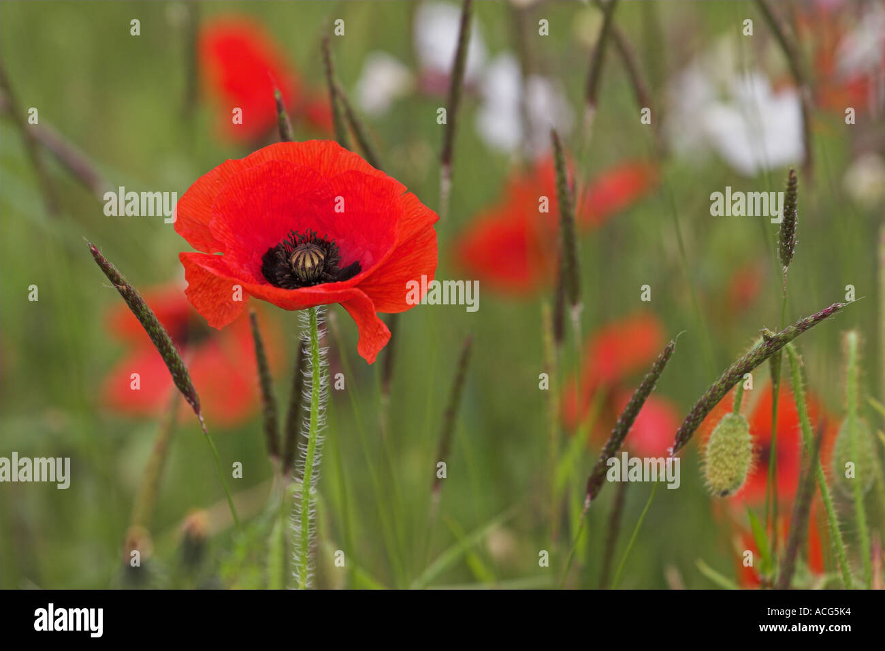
For a two-finger grasp, how wide is the hairy flower stem at pixel [309, 456], in centimeters? Tell me briefly. -> roughly 0.3 cm
Along the viewing direction, how far away is the dark poppy center, in centimeters? Answer in a sentence. -> The depth is 34.3 cm.
Length of the dark poppy center, in centimeters? Answer in a sentence. -> I'd say 2.6 cm.
